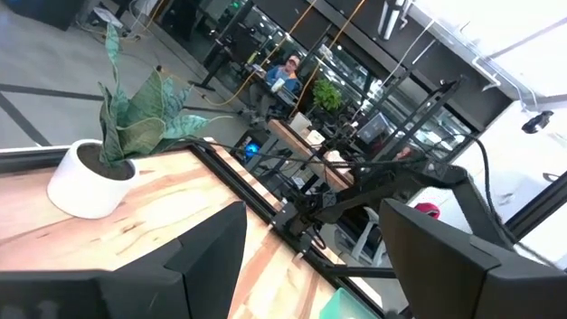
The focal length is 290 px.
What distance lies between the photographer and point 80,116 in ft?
6.805

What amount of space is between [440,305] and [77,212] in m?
0.473

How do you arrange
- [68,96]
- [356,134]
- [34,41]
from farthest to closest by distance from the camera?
[356,134], [34,41], [68,96]

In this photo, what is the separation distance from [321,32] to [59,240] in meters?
4.444

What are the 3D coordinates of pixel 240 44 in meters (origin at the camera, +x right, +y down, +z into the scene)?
(-0.627, -1.694, 4.327)

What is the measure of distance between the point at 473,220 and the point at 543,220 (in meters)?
0.297

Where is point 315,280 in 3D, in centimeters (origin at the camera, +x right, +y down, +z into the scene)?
(8.0, 30.5, 73.2)

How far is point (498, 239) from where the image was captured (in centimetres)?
45.2

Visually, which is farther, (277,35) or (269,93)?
(277,35)

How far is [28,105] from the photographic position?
179.0 cm

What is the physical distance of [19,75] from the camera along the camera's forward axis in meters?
1.957

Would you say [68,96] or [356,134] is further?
[356,134]

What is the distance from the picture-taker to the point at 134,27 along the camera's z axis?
4.095m

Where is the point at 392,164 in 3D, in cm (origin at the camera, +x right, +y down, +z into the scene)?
(24.0, 1.2, 64.4)

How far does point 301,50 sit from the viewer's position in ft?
14.031

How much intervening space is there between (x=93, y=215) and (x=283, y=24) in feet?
14.496

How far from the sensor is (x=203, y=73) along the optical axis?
15.288ft

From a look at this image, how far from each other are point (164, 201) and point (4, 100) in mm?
1817

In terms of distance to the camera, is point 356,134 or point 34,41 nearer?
point 34,41

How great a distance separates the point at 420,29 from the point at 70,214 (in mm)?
4818

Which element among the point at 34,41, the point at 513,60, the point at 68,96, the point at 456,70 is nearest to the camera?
the point at 68,96

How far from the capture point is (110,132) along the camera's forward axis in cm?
38.7

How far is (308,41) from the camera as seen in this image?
4.304 metres
